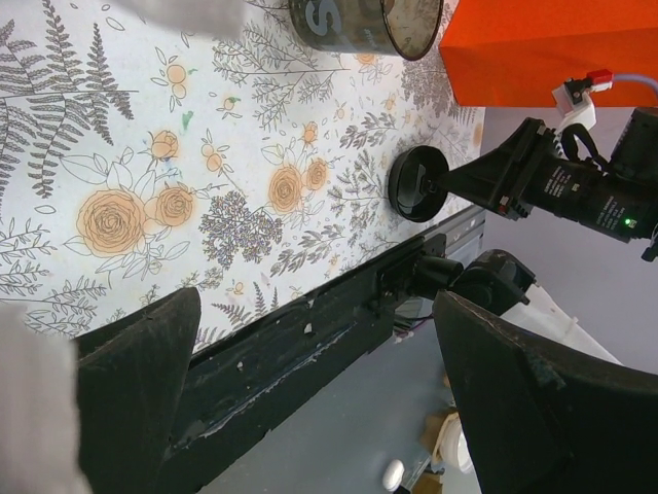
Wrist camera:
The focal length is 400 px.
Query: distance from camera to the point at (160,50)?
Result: 23.7cm
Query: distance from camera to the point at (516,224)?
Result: 76.4cm
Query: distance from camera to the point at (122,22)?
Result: 21.7cm
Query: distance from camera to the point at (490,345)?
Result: 10.1cm
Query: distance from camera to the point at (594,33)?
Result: 40.6cm
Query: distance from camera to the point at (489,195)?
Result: 44.2cm
